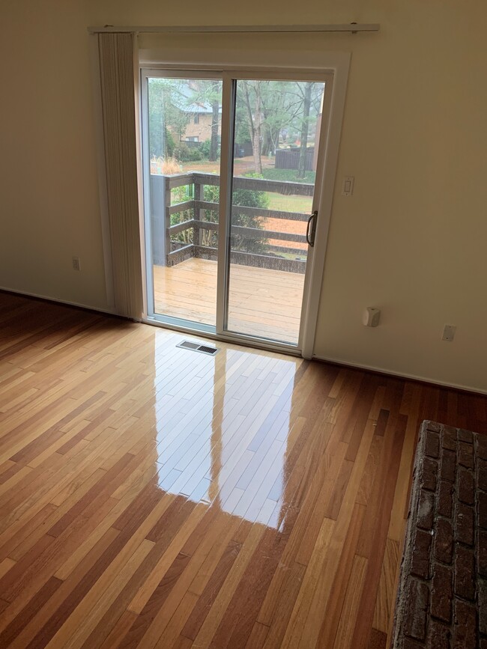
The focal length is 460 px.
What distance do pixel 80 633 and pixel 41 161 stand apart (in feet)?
12.0

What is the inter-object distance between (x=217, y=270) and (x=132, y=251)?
29.6 inches

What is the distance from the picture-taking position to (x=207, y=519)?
2148mm

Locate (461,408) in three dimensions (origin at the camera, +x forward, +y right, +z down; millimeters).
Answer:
(3109, 1462, 562)

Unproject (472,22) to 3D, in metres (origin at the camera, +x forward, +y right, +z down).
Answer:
(2.60, 1.28, -1.69)

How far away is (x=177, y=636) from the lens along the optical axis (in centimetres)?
166

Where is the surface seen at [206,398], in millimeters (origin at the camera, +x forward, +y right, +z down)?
(3082, -246, 492)

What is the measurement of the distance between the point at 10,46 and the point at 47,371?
8.77 ft

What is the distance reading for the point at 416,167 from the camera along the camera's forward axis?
2.95m

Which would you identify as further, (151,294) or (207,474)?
(151,294)

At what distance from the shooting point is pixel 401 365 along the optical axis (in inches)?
136

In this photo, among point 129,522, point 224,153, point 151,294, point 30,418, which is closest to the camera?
point 129,522

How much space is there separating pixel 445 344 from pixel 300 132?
1.79 metres

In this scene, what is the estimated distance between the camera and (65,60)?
3598mm

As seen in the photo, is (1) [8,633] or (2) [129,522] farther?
(2) [129,522]

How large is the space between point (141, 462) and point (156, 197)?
2214 mm

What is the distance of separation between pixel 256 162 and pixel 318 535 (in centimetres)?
248

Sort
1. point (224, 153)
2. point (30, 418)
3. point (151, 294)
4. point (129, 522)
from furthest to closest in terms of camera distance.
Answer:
point (151, 294) > point (224, 153) > point (30, 418) > point (129, 522)

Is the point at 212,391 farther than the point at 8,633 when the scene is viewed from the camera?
Yes

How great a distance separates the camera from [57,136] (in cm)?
387

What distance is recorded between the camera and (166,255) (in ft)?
13.0

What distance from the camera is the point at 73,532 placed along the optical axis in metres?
2.04

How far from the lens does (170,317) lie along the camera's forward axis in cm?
415
